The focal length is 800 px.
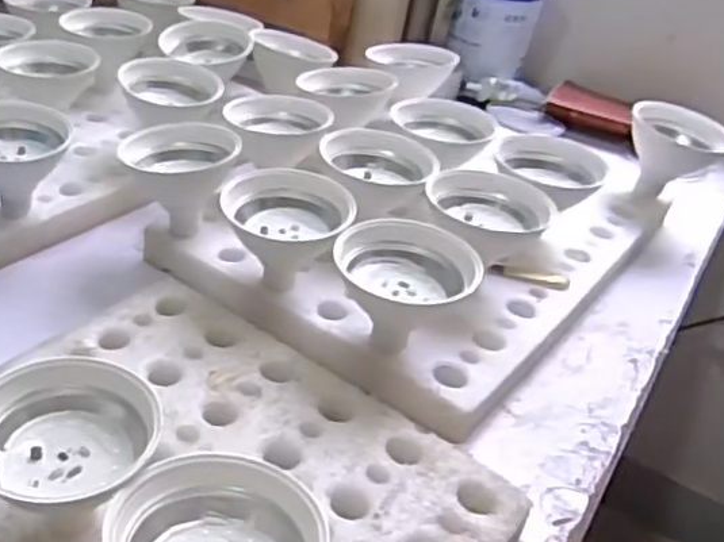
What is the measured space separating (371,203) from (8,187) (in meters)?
0.360

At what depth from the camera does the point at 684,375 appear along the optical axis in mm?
1417

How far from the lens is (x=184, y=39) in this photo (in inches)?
39.13

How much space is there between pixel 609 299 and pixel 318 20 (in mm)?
616

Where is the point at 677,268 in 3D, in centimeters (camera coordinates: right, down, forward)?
(34.2, 0.0, 95.3)

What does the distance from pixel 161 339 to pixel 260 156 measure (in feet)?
0.957

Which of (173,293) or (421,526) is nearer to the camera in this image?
(421,526)

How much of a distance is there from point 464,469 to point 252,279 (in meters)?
0.264

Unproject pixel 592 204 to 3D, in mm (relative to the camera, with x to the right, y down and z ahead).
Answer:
(258, -74, 978)

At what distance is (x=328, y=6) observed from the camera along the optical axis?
1205mm

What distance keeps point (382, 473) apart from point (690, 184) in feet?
2.533

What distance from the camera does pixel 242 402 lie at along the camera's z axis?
0.600m

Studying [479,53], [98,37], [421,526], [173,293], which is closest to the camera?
[421,526]

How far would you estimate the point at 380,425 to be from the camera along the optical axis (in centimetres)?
60.5

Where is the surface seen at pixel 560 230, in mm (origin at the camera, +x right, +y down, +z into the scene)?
(210, -42, 915)

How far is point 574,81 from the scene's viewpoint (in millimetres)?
1335

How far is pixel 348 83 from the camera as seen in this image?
0.965 m

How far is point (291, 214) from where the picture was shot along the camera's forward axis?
721mm

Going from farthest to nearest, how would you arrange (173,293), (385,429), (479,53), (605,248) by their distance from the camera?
(479,53) > (605,248) > (173,293) > (385,429)

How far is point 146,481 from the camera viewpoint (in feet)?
1.366

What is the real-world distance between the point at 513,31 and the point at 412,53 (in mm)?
248

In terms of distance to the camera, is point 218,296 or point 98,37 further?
point 98,37

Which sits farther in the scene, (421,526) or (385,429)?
(385,429)
